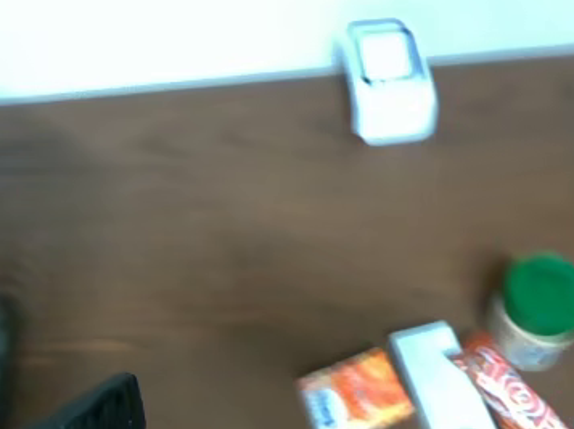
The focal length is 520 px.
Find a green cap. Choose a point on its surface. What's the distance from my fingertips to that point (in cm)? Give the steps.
Where the fingertips would meet: pixel (355, 402), depth: about 9.5 cm
Green cap: pixel (547, 296), depth: about 40.4 cm
Ahead = object depth - fingertip depth = 40.4 - 9.5 = 30.9 cm
Right of the fingertips: about 14.5 cm
Down from the fingertips: about 2.8 cm
Distance = sqrt(ahead^2 + right^2 + down^2) = sqrt(30.9^2 + 14.5^2 + 2.8^2) = 34.2 cm
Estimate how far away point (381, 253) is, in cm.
51.7
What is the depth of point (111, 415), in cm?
8.4
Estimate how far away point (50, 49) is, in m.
0.593
